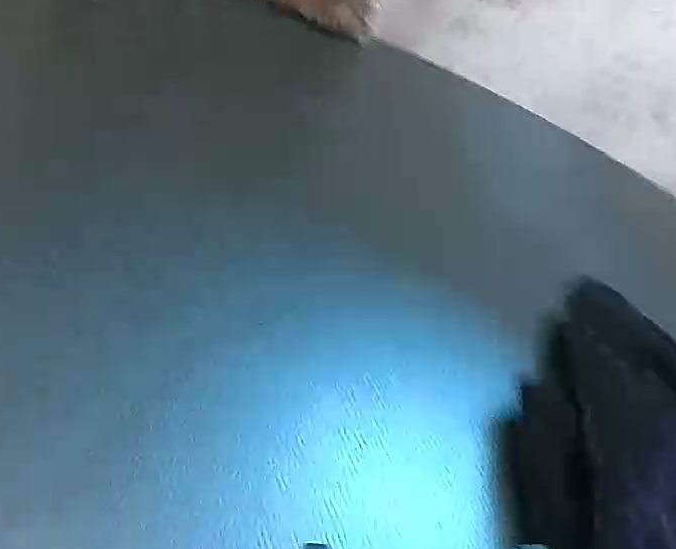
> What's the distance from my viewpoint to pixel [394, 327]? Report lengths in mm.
About 241 mm.
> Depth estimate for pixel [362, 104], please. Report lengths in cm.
About 38.6 cm.
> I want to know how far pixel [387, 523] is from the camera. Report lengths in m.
About 0.174 m.
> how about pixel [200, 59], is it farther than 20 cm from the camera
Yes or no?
Yes.
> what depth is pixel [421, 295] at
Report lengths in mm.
About 262 mm.
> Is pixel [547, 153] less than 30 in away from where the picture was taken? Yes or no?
Yes.
